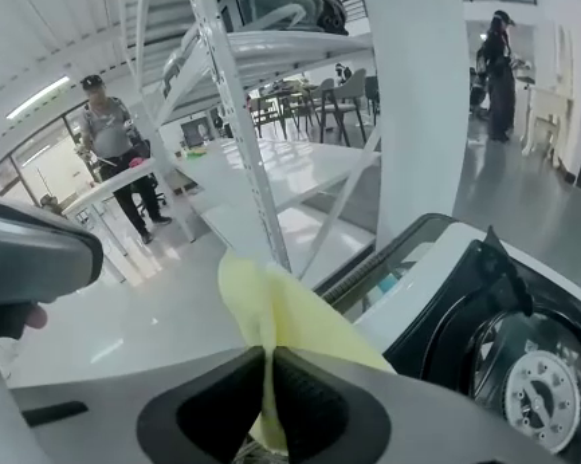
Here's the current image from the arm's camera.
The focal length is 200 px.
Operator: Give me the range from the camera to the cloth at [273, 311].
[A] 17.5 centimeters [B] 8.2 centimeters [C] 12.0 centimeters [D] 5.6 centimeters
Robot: [C]
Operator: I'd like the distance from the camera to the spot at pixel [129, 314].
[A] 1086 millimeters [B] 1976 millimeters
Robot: [A]
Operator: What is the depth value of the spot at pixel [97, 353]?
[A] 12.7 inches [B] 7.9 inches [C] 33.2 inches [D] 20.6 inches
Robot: [C]
